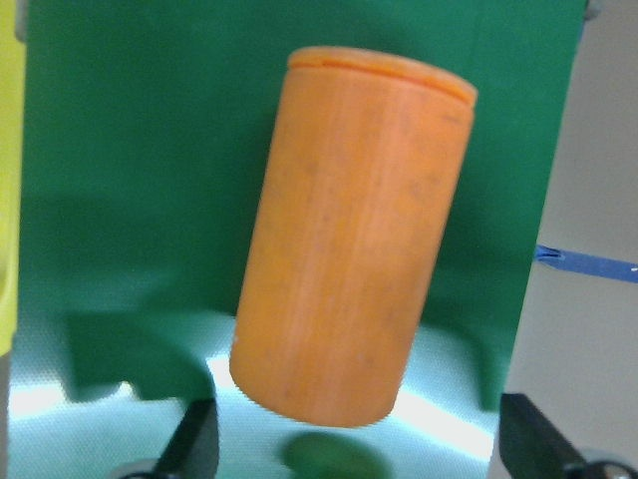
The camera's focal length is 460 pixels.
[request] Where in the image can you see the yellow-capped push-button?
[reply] not in view
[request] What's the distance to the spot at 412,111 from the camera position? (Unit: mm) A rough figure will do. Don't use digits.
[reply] one hundred millimetres
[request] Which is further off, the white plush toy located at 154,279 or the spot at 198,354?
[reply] not visible
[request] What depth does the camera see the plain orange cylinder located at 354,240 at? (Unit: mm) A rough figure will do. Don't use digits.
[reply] one hundred four millimetres
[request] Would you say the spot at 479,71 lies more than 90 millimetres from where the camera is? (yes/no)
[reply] yes
